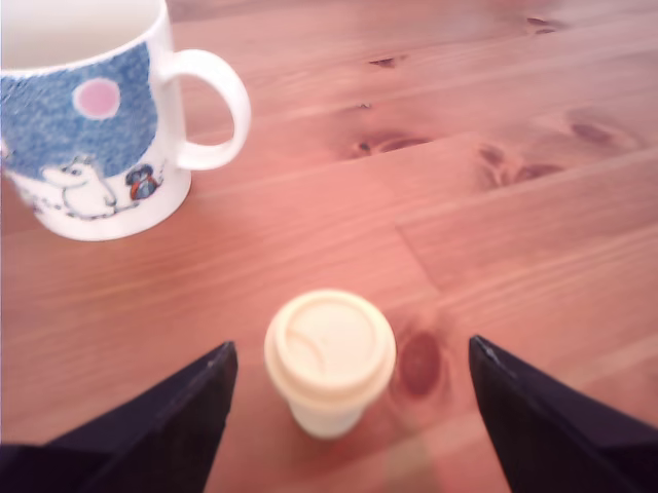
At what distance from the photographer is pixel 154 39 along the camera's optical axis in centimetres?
16.4

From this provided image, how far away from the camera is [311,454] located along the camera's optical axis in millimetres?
149

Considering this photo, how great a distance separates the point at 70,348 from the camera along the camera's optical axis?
170 millimetres

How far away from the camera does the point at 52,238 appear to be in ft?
0.667

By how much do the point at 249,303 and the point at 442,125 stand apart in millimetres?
161

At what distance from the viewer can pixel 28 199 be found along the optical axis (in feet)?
0.621

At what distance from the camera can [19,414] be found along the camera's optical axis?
15.3 centimetres

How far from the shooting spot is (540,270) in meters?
0.202

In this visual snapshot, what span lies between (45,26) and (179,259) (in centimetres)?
11.3

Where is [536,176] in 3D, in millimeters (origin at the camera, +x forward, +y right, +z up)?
(244, 107, 39)

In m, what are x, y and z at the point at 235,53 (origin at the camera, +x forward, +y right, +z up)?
(0.318, -0.066, 0.135)

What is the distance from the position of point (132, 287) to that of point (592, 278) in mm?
193

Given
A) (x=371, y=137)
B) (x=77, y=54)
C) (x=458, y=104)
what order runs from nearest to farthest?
1. (x=77, y=54)
2. (x=371, y=137)
3. (x=458, y=104)

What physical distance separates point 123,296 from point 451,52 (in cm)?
27.4

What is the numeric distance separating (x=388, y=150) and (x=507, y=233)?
0.079 meters

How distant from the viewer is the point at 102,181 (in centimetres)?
18.0

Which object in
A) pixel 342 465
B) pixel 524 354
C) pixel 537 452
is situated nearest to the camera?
pixel 537 452

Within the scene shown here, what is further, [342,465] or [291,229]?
[291,229]

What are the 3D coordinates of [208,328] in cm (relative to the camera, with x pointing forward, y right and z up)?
(17.7, -4.7, -3.0)

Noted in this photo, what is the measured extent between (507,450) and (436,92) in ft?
0.792

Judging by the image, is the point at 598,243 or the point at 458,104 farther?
the point at 458,104

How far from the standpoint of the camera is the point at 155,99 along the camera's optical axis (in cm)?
17.5

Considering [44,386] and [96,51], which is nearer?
[44,386]
